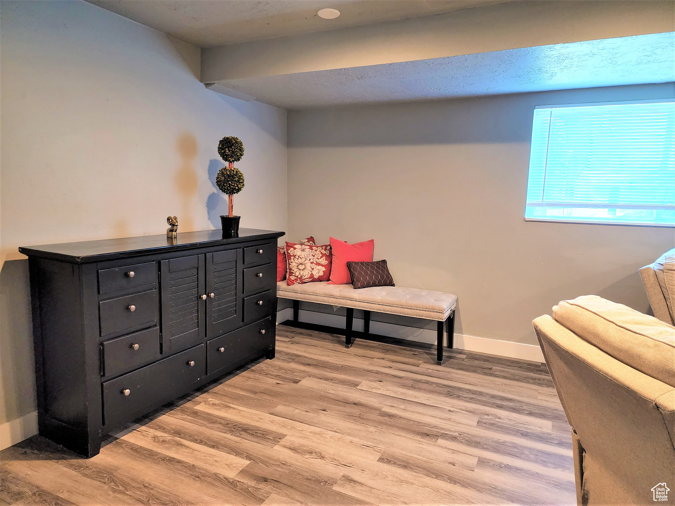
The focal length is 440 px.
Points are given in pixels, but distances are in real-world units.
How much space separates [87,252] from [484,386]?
2602mm

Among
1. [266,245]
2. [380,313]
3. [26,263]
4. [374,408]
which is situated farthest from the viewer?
[380,313]

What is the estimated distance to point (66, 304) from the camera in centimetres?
211

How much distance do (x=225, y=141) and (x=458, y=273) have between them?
2219 mm

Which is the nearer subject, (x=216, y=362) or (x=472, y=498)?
(x=472, y=498)

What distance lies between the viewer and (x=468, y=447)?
230cm

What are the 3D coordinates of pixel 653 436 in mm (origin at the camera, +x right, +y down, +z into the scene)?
(758, 442, 1052)

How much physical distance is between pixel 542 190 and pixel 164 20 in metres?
2.97

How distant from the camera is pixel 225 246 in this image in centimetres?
286

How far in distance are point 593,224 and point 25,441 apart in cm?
391

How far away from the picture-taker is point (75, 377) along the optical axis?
2.12 metres

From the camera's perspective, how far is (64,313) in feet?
6.97

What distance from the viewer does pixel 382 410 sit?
2688 mm

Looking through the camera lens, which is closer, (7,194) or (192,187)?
(7,194)

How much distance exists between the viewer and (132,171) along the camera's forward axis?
280cm

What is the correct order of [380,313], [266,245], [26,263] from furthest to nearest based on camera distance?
[380,313] → [266,245] → [26,263]

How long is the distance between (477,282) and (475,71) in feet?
5.73

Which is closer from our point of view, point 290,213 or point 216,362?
point 216,362

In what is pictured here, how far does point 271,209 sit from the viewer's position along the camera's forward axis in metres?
4.25

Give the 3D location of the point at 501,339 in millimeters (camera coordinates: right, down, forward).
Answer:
(1399, 734, 3730)

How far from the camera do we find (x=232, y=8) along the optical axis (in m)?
2.51

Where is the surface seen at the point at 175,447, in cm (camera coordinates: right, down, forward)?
(-82, 99, 223)

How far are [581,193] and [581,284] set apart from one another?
2.32ft
